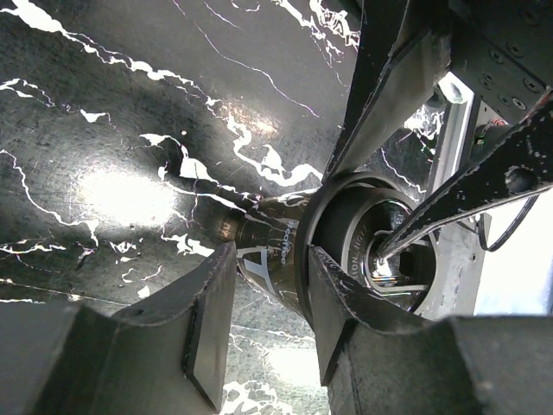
Q: Checking: how far is the spot at <419, 30> from my camera right now?
A: about 0.109 meters
Q: Checking: how far is the spot at <523, 264> from my camera right now?
A: about 0.540 meters
Q: Which would the camera see as farther away: the spot at <348, 268> or the spot at <403, 58>?
A: the spot at <348, 268>
Q: From the camera, how far is the spot at <138, 279>?
A: about 0.197 meters
Q: The spot at <37, 272> further away than the spot at <435, 310>?
A: nope
Q: The spot at <37, 272> from the spot at <348, 268>, distance?
A: about 0.153 meters
Q: Between the spot at <419, 30> and the spot at <523, 264>, what's the distance?
A: about 0.574 meters
